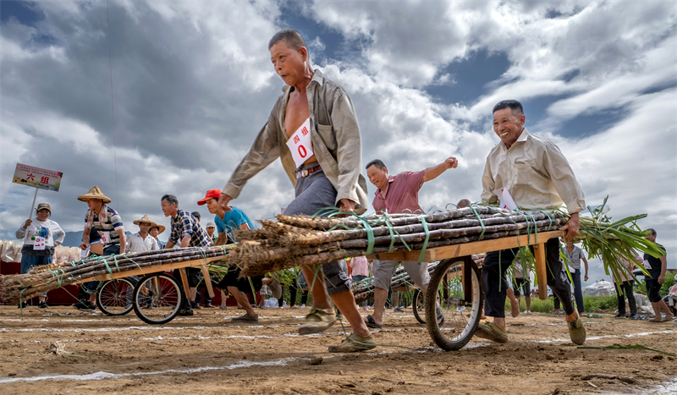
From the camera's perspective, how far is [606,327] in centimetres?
591

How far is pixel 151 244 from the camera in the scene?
9.15 meters

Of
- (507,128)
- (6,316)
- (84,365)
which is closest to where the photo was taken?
(84,365)

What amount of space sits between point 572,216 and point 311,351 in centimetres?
246

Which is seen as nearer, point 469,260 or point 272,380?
point 272,380

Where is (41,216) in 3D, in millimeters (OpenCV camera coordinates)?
(-5628, 352, 8391)

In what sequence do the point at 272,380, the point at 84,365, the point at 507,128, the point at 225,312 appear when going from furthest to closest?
the point at 225,312
the point at 507,128
the point at 84,365
the point at 272,380

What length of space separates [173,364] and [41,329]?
111 inches

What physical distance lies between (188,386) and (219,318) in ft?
14.9

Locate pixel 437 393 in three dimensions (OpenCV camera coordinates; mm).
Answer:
(438, 865, 1955)

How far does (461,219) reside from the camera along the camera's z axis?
2.95 metres

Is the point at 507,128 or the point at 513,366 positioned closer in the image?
the point at 513,366

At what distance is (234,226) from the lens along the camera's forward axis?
5980 millimetres

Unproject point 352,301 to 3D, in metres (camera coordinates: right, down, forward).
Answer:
(0.09, 0.68, 2.88)

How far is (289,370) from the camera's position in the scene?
2.42m

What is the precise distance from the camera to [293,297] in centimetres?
1050

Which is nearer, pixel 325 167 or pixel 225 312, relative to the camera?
pixel 325 167

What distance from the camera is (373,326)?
5.05 m

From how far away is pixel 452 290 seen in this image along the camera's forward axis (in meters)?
3.68

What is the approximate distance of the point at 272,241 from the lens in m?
2.13

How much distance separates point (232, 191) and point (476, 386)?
7.34 feet

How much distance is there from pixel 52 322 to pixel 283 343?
339 centimetres

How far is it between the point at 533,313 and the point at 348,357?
8.49m
